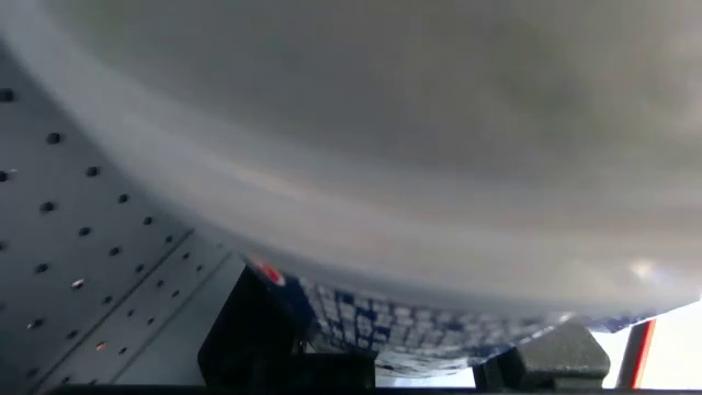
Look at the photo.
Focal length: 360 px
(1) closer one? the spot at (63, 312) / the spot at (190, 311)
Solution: That's the spot at (63, 312).
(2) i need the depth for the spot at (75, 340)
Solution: Somewhere near 0.219 m.
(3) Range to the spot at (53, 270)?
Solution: I'd estimate 0.187 m.
